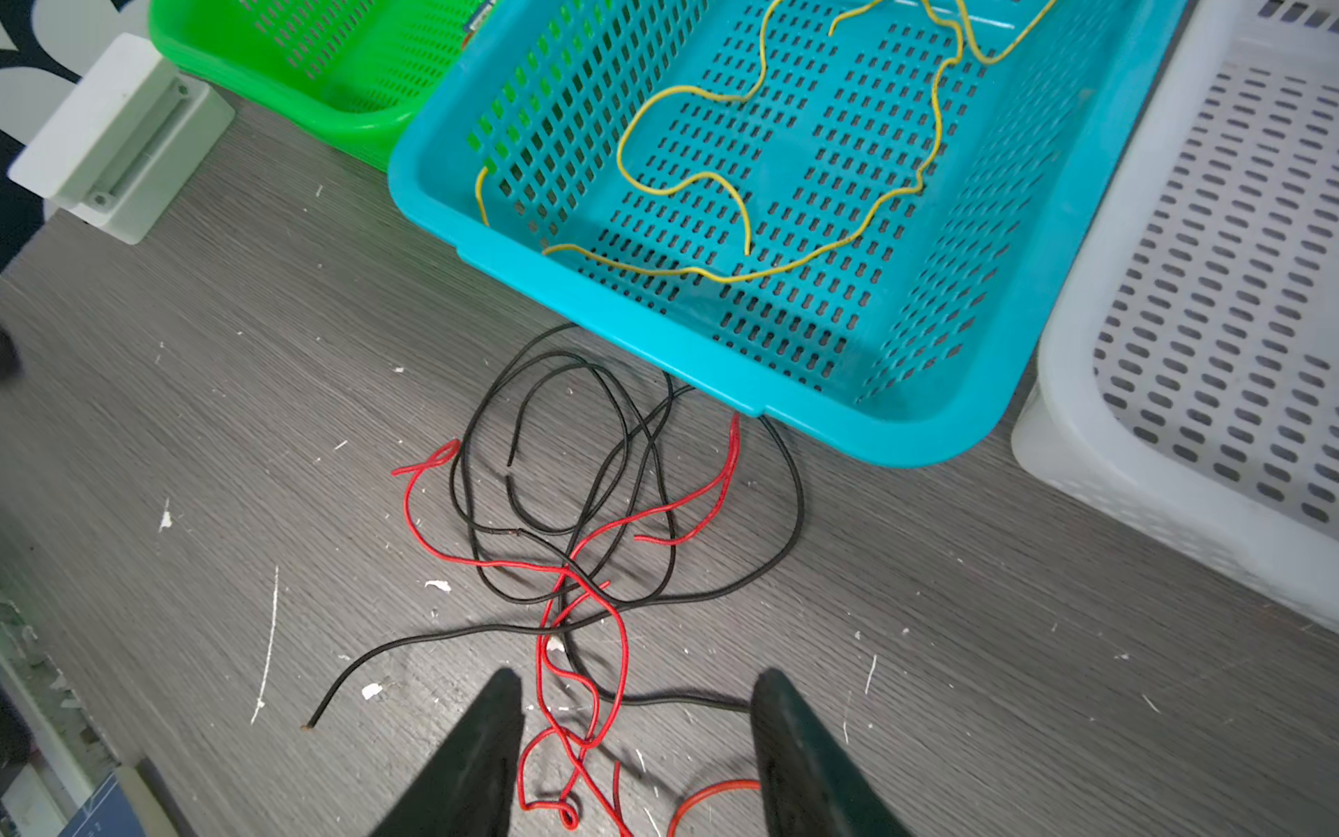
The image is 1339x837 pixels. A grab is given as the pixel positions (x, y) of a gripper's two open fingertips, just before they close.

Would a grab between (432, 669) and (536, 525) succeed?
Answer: Yes

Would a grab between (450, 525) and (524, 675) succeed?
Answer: No

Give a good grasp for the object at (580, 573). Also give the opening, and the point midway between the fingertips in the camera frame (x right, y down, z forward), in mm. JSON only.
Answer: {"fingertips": [[557, 526], [681, 587]], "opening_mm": 73, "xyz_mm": [-14, 64, 242]}

